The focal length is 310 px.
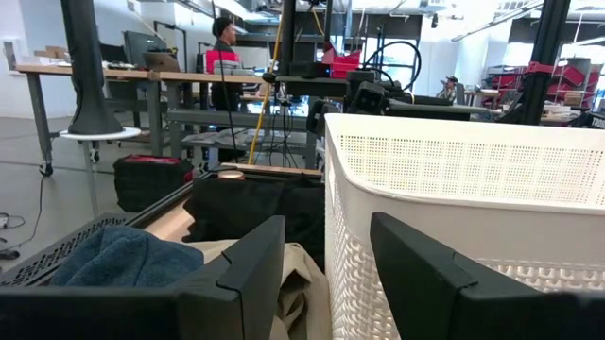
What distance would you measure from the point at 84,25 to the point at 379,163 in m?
1.741

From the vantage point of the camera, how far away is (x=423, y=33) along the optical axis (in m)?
4.993

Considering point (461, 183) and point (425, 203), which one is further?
point (461, 183)

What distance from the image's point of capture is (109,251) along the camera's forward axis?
225 millimetres

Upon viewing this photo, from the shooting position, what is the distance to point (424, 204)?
12.9cm

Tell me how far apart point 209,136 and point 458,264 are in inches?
140.97

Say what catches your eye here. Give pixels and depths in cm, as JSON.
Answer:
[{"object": "bin wall", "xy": [454, 189], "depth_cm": 39.4}]

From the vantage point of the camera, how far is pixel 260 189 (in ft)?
1.611

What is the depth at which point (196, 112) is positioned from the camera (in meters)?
3.018

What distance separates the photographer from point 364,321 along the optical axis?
0.169m

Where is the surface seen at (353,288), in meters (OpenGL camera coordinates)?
(0.026, -0.062, -0.165)

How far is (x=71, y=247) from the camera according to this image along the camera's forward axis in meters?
0.738

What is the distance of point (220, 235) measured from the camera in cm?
45.2

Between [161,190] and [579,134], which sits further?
[161,190]

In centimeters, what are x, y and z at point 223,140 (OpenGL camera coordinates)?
(-88.2, 36.7, -331.2)

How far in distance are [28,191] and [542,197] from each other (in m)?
3.596

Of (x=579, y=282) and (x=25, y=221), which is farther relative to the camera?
(x=25, y=221)

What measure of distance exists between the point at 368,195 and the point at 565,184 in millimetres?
381
